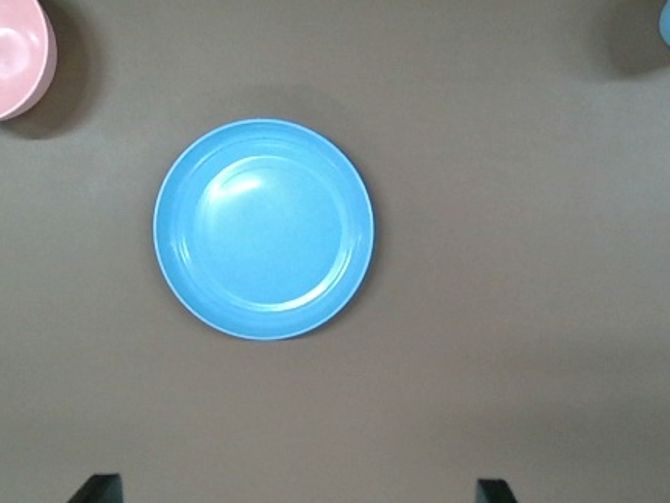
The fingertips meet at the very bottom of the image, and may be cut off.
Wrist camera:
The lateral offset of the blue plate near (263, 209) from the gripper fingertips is 0.059 m to the left.
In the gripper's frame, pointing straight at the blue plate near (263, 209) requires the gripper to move up.
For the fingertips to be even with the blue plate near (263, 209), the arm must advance 0.400 m.
